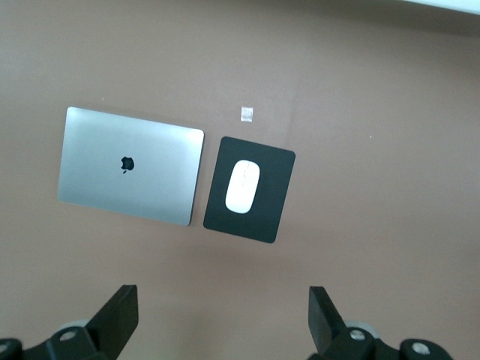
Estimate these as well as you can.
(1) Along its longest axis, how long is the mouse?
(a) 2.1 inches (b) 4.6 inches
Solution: b
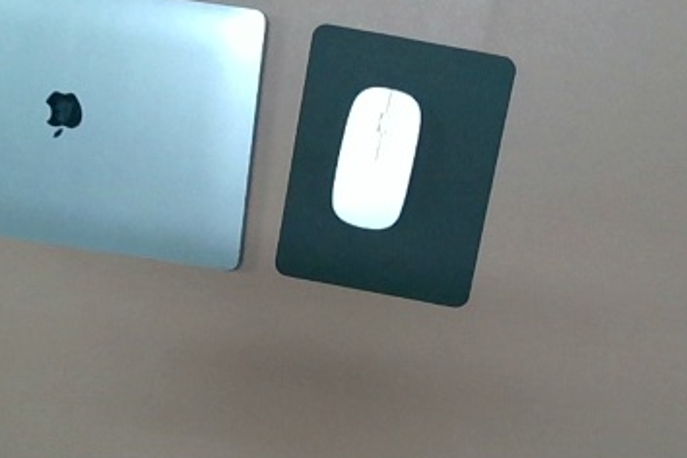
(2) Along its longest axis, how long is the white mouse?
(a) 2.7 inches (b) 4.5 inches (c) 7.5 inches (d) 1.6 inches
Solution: b
